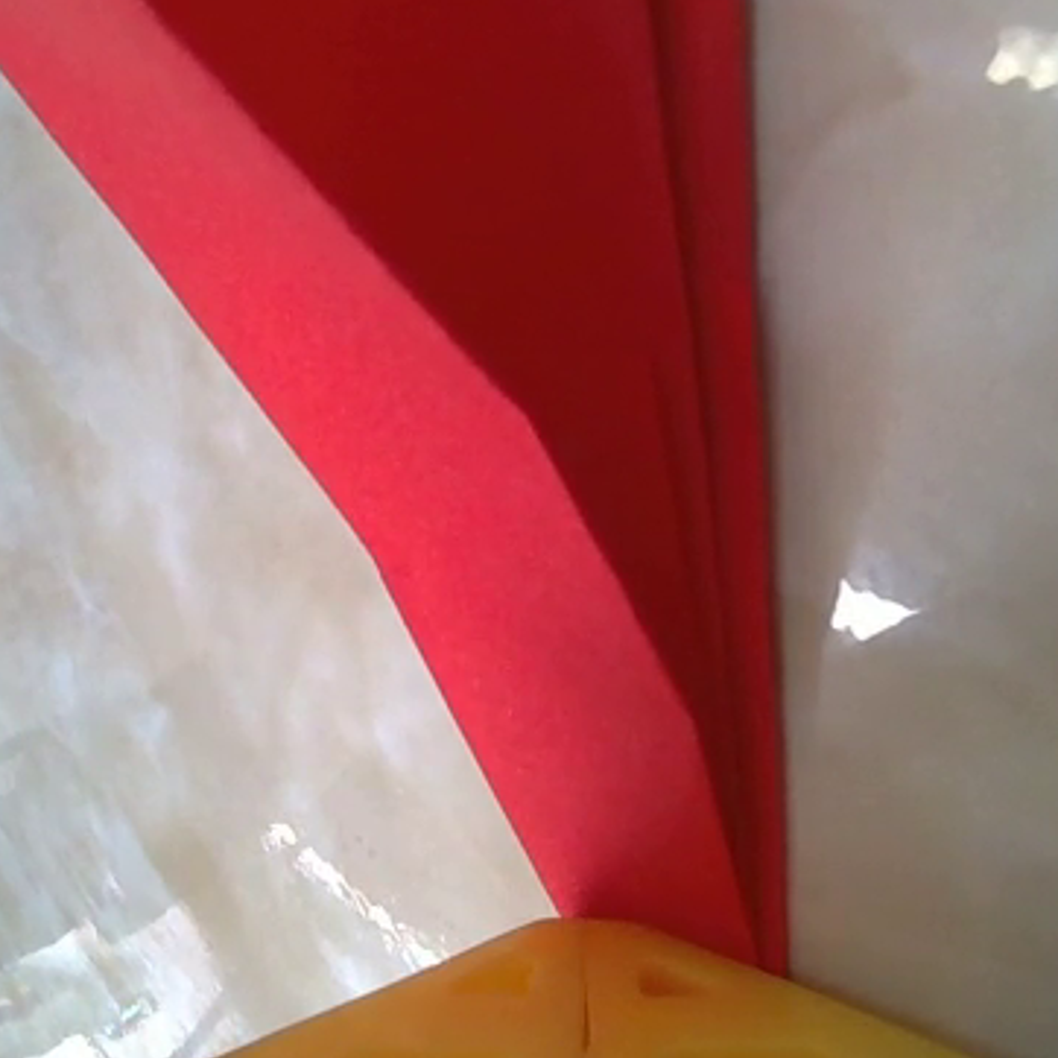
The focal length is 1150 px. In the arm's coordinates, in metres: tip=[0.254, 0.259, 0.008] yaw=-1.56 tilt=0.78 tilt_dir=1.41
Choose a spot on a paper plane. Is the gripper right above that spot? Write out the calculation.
Paper plane: at (501, 270)
Going straight down, the gripper lands at: (596, 978)
Gap right in the picture ≈ 0.001 m
Gap up in the picture ≈ 0.057 m
Picture right, in the arm's axes = (cos(yaw), sin(yaw)) = (cos(-1.56), sin(-1.56)) = (0.011, -1.000)
Picture up, in the arm's axes = (-sin(yaw), cos(yaw)) = (1.000, 0.011)
Move = gap right × picture right + gap up × picture up = 0.001 × (0.011, -1.000) + 0.057 × (1.000, 0.011) = (0.057, 0.000) m
Goal = tip + move = (0.254, 0.259) + (0.057, 0.000) = (0.311, 0.259) m
Distance to move = √(0.057² + 0.000²) = 0.057 m
Lined up (within 0.02 m)? 0.057 ≥ 0.02, so no
